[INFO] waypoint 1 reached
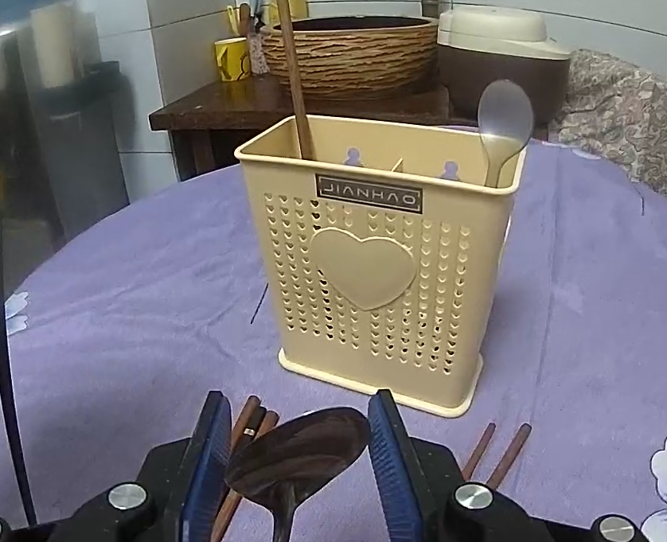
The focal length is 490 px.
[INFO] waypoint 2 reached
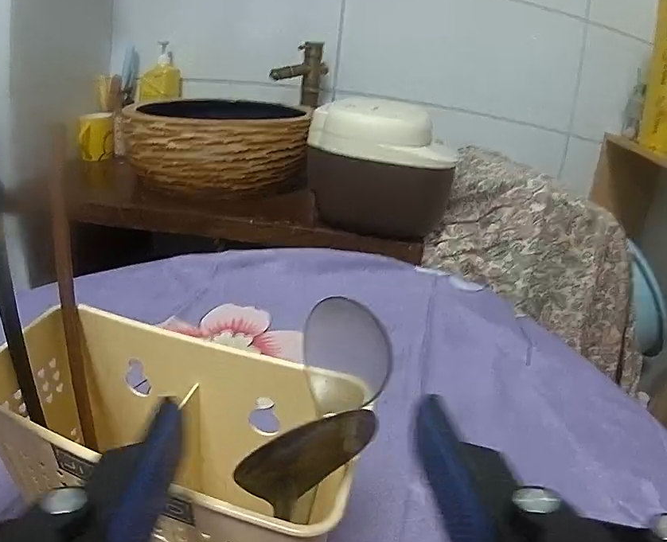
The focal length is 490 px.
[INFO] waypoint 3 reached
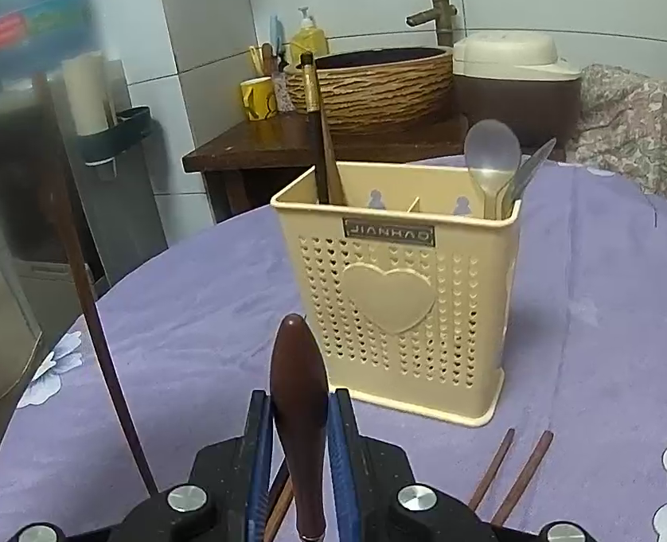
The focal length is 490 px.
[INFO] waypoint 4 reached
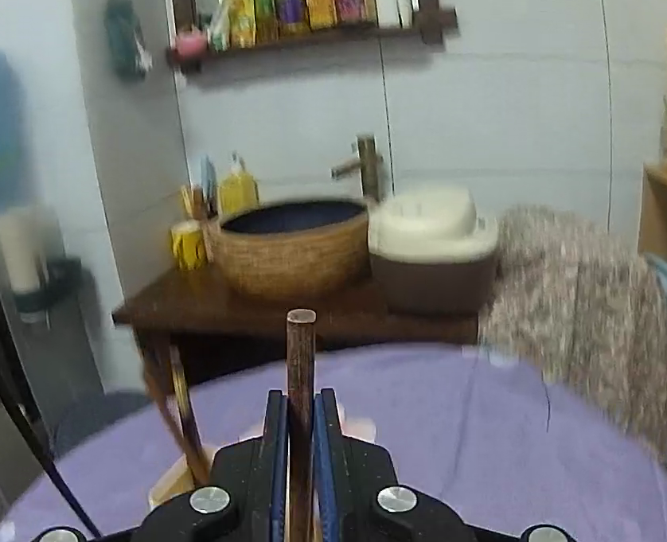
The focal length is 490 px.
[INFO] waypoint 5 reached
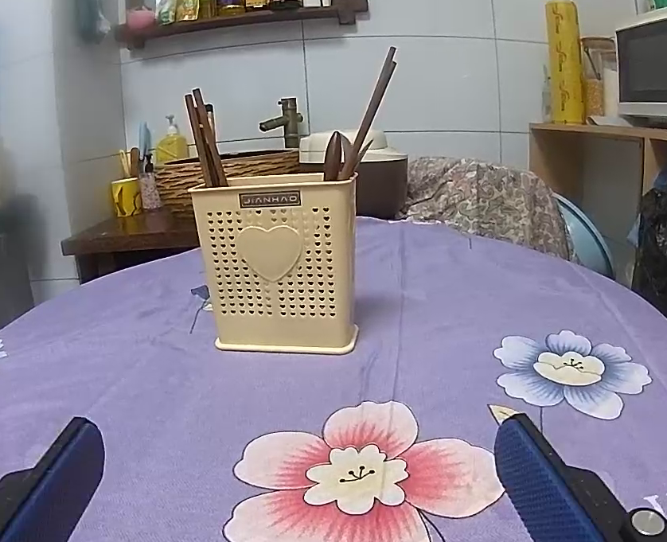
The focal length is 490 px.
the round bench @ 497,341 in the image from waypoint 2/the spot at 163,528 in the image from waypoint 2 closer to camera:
the spot at 163,528 in the image from waypoint 2
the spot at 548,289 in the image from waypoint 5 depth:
55 centimeters
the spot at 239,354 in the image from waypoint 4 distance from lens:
132 centimeters
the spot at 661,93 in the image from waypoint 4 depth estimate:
101 centimeters
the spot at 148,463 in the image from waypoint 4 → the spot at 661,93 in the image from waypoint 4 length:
139 centimeters
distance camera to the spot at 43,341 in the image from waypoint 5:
48 centimeters
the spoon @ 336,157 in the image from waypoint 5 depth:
44 centimeters
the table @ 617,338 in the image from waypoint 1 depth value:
33 centimeters
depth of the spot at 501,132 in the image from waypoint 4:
117 centimeters
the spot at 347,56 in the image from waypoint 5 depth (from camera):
138 centimeters
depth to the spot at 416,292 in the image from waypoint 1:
25 centimeters
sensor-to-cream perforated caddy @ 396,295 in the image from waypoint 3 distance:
28 centimeters
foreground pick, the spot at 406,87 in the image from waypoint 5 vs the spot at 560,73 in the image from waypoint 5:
the spot at 560,73 in the image from waypoint 5
